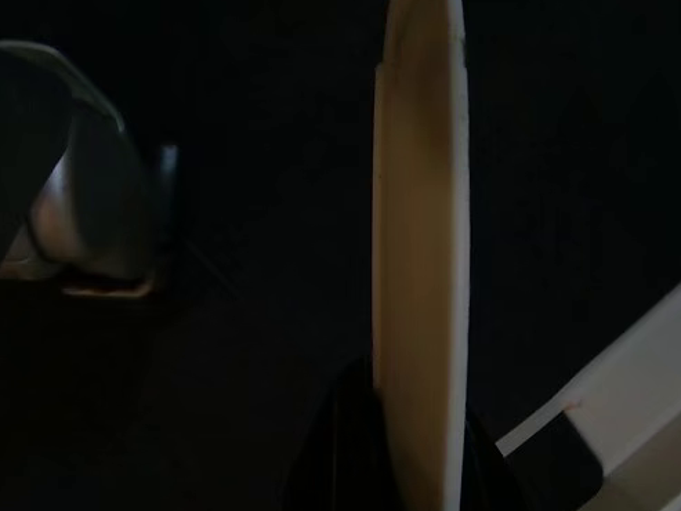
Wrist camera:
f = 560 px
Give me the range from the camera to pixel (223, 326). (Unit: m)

0.549 metres

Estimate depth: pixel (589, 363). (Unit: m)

0.707 metres

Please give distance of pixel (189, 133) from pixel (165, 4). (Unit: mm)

121 millimetres

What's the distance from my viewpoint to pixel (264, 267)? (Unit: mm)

558 millimetres

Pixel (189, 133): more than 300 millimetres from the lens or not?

Yes

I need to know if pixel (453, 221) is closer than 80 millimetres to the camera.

Yes

